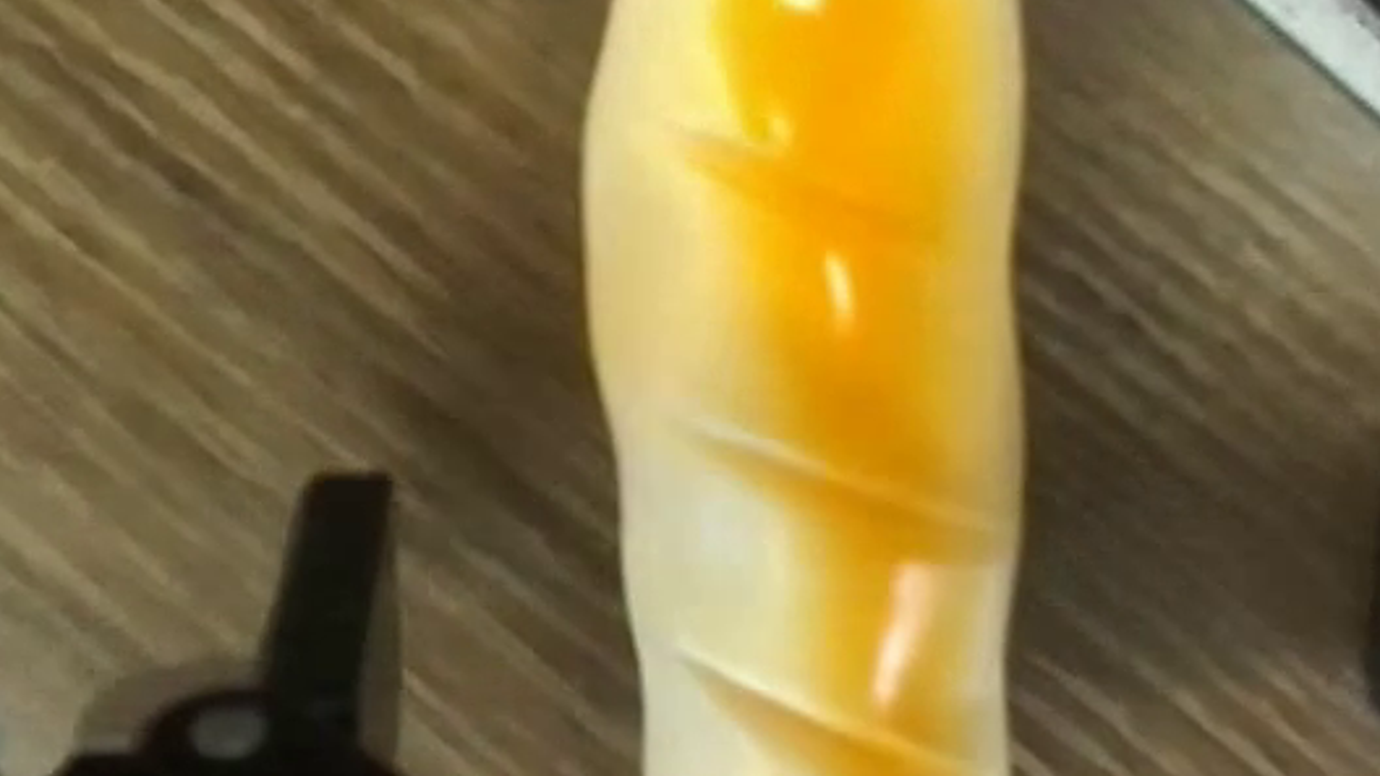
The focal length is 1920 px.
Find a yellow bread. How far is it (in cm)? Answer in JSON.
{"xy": [816, 414], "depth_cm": 13.9}
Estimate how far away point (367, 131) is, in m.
0.160
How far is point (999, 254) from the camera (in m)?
0.141
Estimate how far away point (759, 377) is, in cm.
14.0
